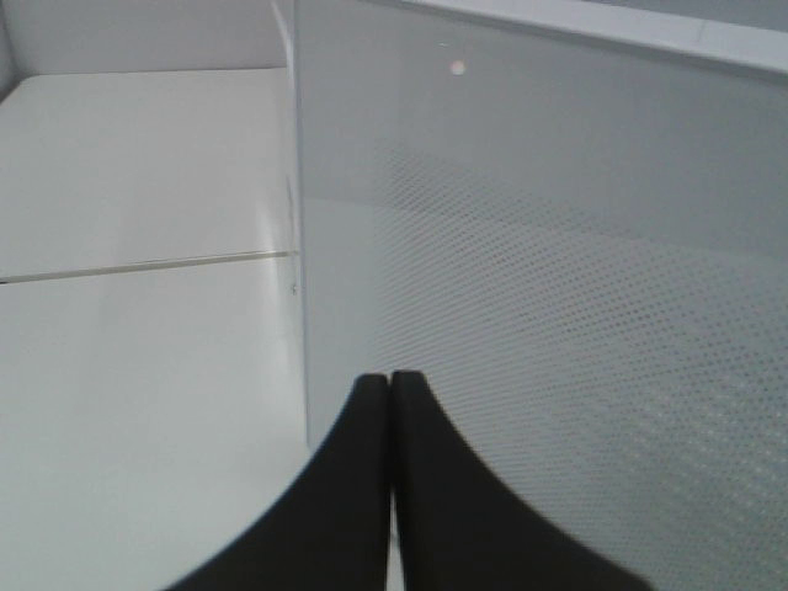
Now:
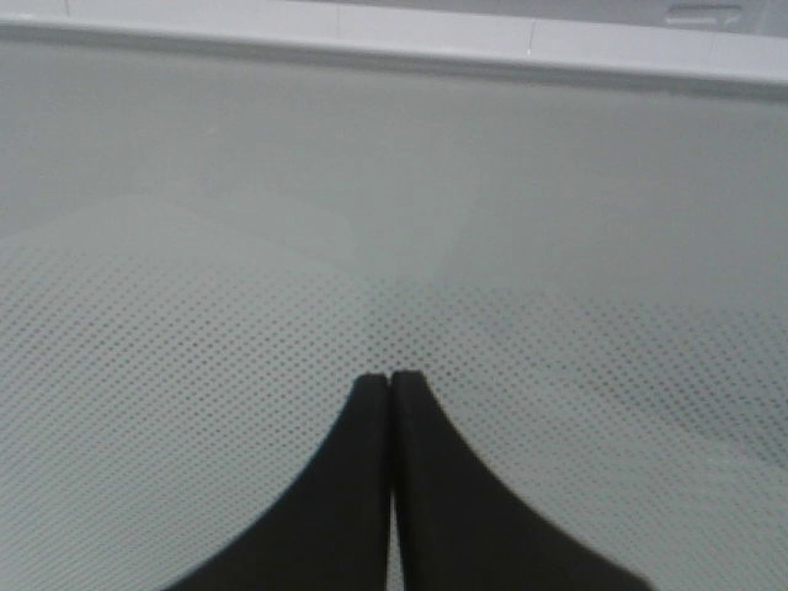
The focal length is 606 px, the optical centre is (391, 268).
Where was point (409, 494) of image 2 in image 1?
on the gripper
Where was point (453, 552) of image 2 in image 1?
on the gripper
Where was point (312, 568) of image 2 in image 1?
on the gripper
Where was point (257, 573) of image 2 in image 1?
on the gripper
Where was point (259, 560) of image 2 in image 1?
on the gripper
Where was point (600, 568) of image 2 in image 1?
on the gripper
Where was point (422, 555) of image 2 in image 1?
on the gripper
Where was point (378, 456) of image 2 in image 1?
on the gripper
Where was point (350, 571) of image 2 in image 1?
on the gripper
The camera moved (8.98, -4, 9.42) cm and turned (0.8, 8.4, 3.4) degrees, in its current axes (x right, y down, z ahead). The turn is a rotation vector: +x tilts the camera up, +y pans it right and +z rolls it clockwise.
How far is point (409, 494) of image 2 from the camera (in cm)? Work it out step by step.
In image 1: it moves with the camera, so can't triangulate
Depth ≈ 7.9 cm
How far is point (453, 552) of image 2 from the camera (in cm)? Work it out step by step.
In image 1: it moves with the camera, so can't triangulate
Depth ≈ 6.3 cm
